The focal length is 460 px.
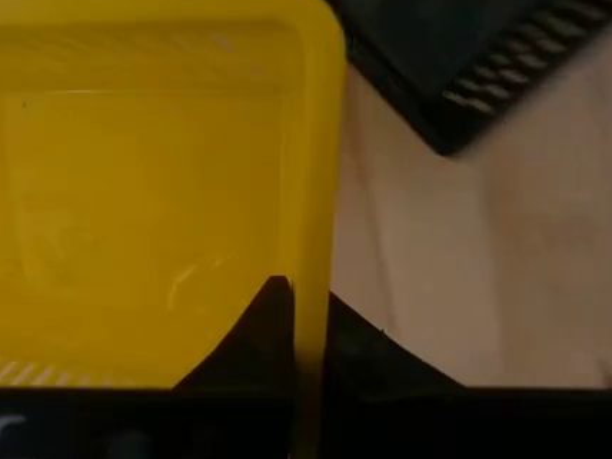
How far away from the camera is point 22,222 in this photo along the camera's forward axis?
0.562 ft

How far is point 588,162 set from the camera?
0.220 m

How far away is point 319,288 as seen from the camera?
0.232 ft

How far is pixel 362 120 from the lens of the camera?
22.0 cm

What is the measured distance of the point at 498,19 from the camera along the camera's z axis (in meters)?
0.202

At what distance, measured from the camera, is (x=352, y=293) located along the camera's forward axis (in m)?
0.241

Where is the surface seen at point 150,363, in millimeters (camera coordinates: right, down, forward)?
(-61, 53, 178)

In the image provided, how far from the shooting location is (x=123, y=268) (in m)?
0.171

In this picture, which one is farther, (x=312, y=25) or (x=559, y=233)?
(x=559, y=233)

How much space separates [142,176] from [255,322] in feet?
0.337

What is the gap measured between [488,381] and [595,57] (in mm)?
158

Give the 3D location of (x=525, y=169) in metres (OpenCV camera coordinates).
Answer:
(0.099, -0.027, 0.222)

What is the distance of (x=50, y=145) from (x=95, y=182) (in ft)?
0.072

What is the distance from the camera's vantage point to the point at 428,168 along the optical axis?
0.224 meters

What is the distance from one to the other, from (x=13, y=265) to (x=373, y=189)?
0.163 meters

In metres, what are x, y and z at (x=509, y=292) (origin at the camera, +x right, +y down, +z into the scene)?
(0.098, 0.030, 0.236)

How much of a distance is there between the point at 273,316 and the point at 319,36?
0.152 feet

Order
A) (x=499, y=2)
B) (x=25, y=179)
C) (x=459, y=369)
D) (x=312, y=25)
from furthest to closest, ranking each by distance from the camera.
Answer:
(x=459, y=369)
(x=499, y=2)
(x=25, y=179)
(x=312, y=25)

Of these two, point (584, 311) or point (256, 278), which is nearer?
point (256, 278)

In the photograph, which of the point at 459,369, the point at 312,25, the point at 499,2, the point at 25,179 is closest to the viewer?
the point at 312,25

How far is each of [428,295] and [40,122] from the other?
7.50 inches

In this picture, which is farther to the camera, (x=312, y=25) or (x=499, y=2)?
(x=499, y=2)

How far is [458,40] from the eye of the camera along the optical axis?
0.673 feet
